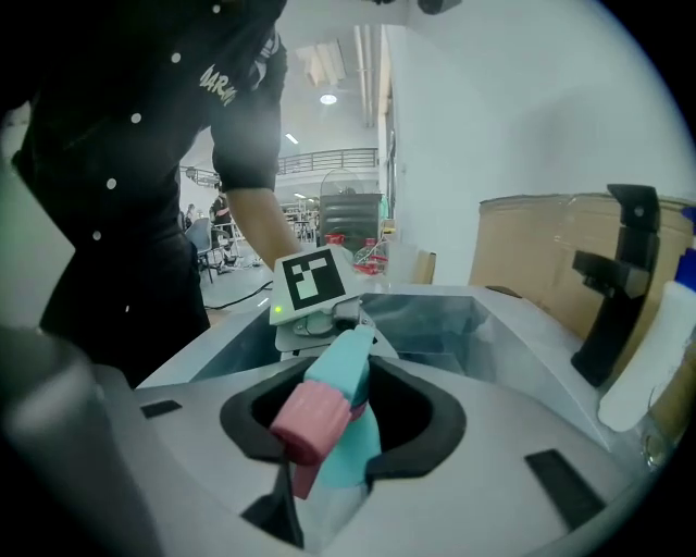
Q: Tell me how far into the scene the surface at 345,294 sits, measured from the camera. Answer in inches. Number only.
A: 6.0
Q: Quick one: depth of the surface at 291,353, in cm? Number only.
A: 15.1
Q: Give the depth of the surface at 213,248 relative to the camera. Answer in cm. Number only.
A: 236.6
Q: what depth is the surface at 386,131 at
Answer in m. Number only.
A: 4.025
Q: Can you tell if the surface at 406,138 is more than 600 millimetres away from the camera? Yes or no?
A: Yes
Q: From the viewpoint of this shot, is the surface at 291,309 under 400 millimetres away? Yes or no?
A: Yes
